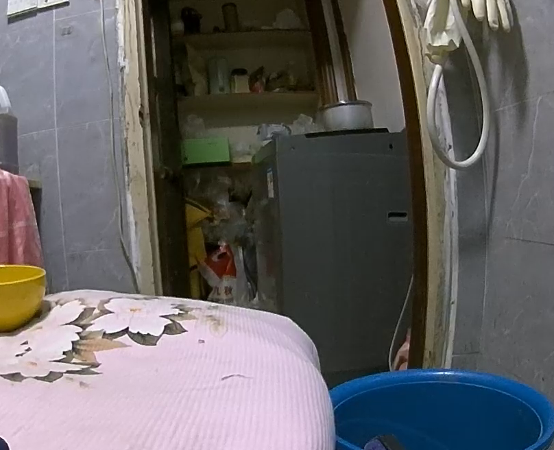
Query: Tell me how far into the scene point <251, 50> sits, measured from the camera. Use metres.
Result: 2.20
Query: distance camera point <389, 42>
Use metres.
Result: 1.51
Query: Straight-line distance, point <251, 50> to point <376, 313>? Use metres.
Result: 1.56
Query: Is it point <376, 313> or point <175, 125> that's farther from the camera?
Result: point <175, 125>
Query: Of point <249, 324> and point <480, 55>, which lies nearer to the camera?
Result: point <249, 324>
